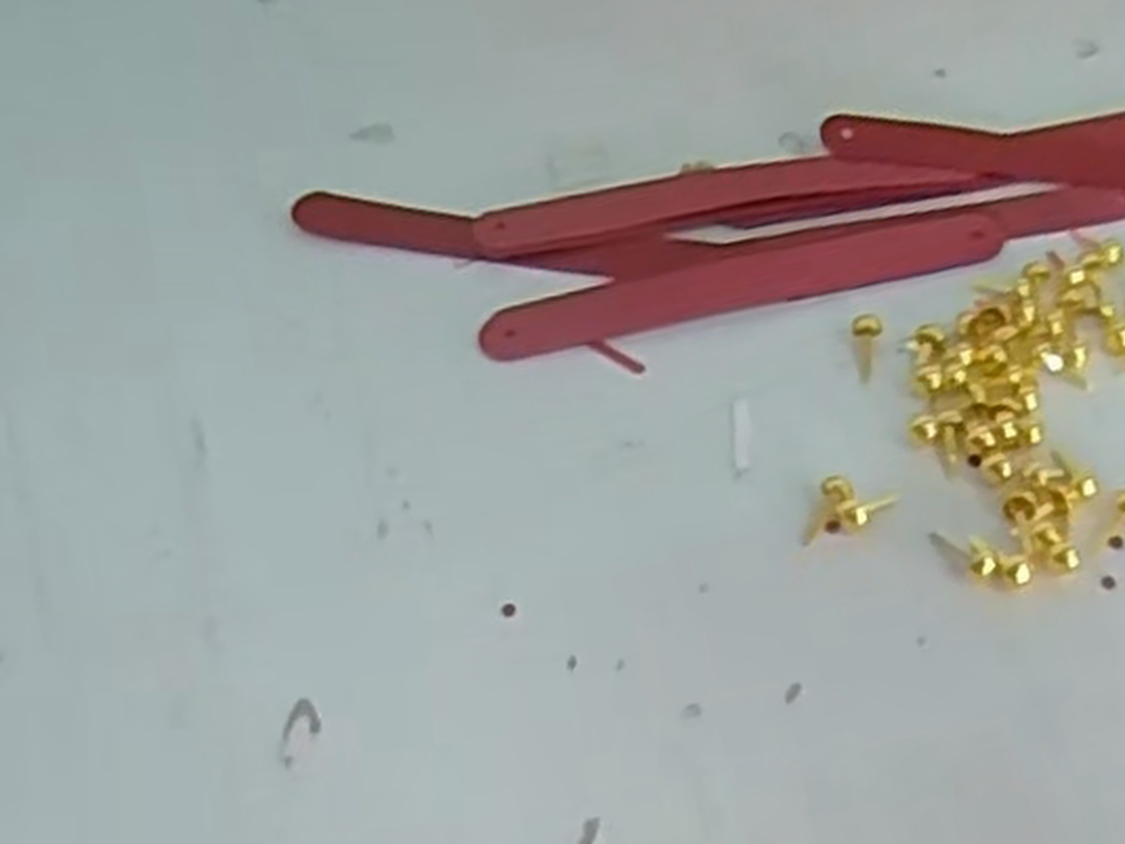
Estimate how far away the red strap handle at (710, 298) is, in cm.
33.3
